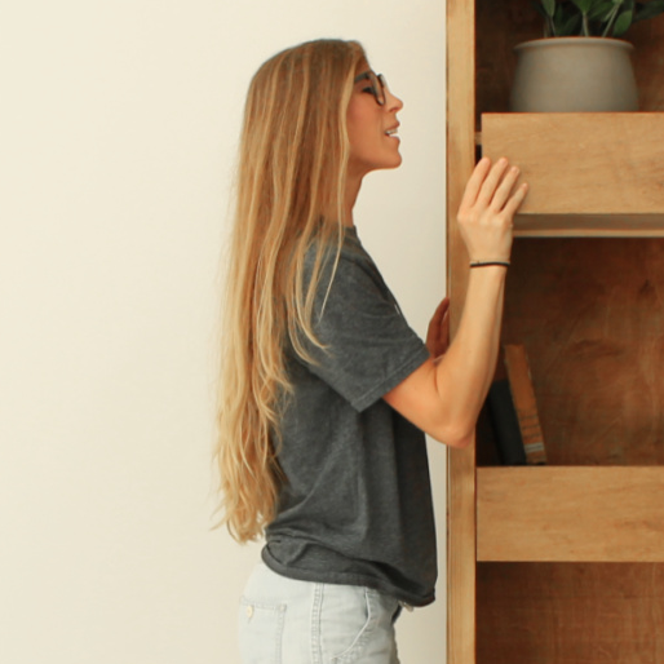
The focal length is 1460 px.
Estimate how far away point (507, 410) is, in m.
2.16
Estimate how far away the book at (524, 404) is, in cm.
219.1
